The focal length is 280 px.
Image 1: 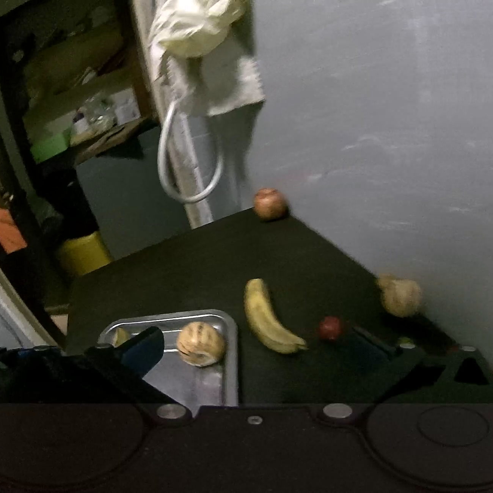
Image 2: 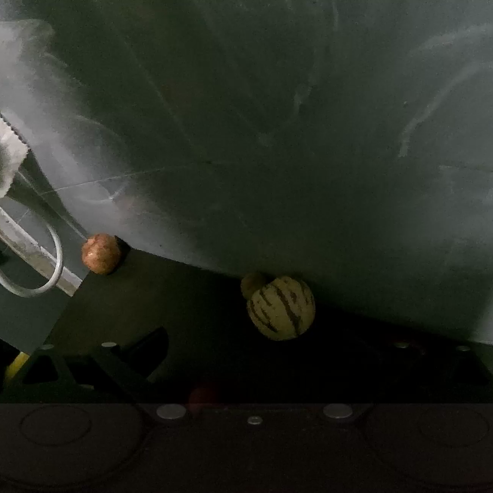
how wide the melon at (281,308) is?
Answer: Just about 4.9 cm.
